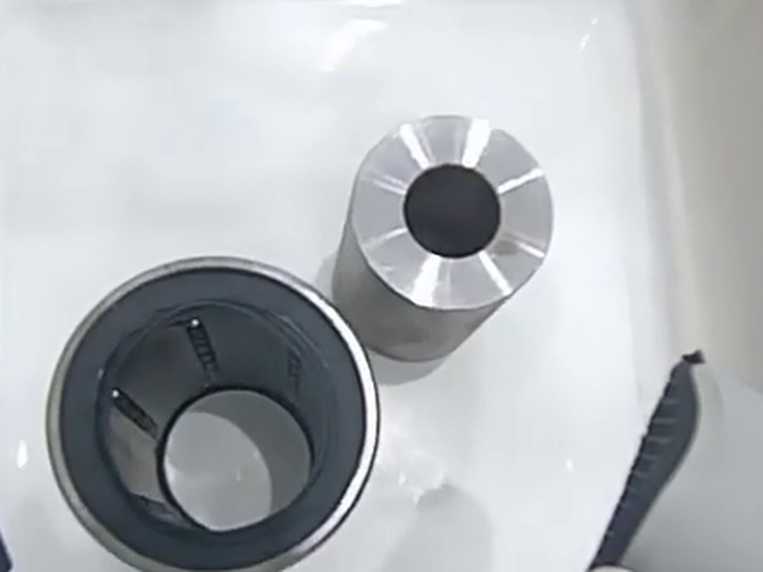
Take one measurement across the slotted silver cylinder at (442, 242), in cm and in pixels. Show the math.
True size ≈ 3.7 cm
Opposite edges: (367, 156), (499, 307)
Apparent size = √((499 − 367)² + (307 − 156)²) = 201 px
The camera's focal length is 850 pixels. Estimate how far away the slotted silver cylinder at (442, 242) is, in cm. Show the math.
Depth = focal length × true size ÷ apparent size = 850 × 3.7 ÷ 201 = 15.6 cm
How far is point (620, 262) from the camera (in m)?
0.208
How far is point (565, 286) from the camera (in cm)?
20.7
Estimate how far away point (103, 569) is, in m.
0.194
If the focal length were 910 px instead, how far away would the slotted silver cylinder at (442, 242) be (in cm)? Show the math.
Depth = focal length × true size ÷ apparent size = 910 × 3.7 ÷ 201 = 16.8 cm
